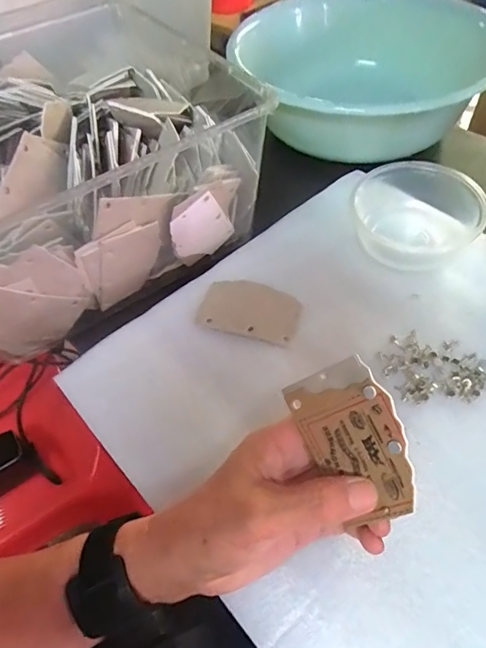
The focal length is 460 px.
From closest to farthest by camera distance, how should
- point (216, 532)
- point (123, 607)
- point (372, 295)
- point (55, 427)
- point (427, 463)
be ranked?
point (216, 532), point (123, 607), point (427, 463), point (372, 295), point (55, 427)

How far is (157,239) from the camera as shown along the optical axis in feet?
1.279

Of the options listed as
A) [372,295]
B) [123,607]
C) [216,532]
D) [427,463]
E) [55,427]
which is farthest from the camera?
[55,427]

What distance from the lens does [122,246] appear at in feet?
1.191

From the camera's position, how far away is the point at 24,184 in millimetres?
369

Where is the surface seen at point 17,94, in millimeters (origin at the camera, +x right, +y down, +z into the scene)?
(-217, -221, 441)

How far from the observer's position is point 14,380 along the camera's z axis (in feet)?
2.290

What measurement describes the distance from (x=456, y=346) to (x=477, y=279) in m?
0.076

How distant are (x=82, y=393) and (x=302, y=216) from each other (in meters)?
0.257

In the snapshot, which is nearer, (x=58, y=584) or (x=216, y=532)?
(x=216, y=532)

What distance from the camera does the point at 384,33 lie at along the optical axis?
0.575 meters

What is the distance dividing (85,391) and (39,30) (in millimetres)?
407

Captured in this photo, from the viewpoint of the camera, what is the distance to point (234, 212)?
1.452 feet

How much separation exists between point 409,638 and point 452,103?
0.441 metres

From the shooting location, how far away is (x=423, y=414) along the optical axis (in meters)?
0.326

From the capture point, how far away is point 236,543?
23.3 centimetres

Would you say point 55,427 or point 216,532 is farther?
point 55,427

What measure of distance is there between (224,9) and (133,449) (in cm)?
100.8

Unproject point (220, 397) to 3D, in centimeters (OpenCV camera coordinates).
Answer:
(-1.7, 5.5, 34.7)

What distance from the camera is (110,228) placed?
34.5 cm

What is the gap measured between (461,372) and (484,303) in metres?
0.075

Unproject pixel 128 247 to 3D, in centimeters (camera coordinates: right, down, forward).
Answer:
(-9.2, -6.2, 37.0)

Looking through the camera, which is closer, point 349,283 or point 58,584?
point 58,584
